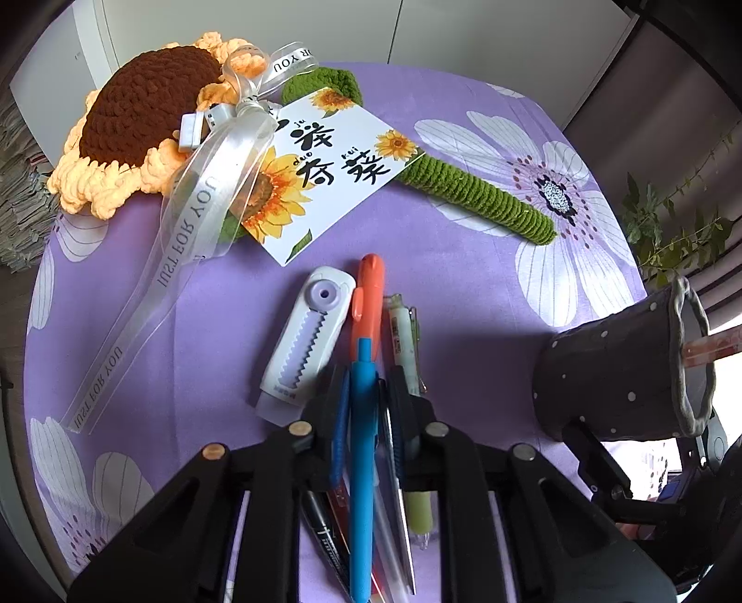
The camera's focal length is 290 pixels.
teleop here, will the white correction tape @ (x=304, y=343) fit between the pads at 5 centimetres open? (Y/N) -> Y.
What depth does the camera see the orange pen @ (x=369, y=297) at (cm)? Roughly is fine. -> 14 centimetres from the camera.
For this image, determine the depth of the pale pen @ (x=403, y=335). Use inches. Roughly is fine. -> I'd estimate 5 inches.
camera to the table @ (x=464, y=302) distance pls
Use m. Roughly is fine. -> It's about 0.15 metres away.
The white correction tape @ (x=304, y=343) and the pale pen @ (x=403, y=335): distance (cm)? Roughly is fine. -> Estimated: 5 centimetres.
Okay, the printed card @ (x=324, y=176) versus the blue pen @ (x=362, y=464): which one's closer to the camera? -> Closer: the blue pen
